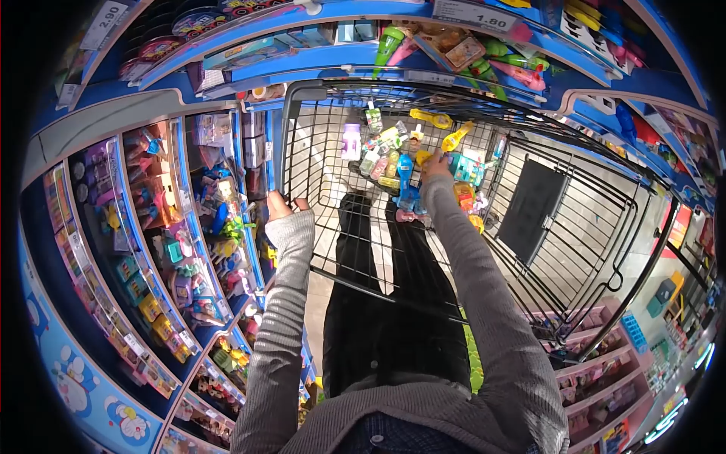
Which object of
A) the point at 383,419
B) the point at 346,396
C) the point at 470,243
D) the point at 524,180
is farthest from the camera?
the point at 524,180

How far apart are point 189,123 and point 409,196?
0.78m

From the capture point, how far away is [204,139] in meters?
0.60

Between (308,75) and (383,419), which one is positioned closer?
(383,419)

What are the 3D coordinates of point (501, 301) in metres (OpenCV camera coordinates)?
(0.175, 0.101, 0.281)

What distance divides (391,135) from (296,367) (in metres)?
0.60

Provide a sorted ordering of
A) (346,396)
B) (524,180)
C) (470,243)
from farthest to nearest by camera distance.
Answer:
1. (524,180)
2. (470,243)
3. (346,396)

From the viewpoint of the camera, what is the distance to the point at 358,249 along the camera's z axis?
3.729 ft

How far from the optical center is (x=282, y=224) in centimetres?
38.6

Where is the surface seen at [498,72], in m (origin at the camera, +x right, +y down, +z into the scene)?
(0.265, -0.339, 0.370)

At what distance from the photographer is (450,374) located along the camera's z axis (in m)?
0.36

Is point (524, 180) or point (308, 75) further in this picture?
point (524, 180)

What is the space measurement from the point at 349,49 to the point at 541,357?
60.0 cm

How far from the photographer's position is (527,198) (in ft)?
1.75

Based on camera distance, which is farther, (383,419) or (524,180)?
(524,180)

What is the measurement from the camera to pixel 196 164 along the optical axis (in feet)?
2.13

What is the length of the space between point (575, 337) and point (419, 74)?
76.14 inches

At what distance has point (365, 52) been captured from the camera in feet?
1.22

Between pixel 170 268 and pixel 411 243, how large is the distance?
2.891 feet

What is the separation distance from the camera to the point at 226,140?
2.224 feet

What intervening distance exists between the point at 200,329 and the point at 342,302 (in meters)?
0.81

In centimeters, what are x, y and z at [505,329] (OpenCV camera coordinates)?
(16.3, 12.7, 24.2)

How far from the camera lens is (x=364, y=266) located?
3.610ft
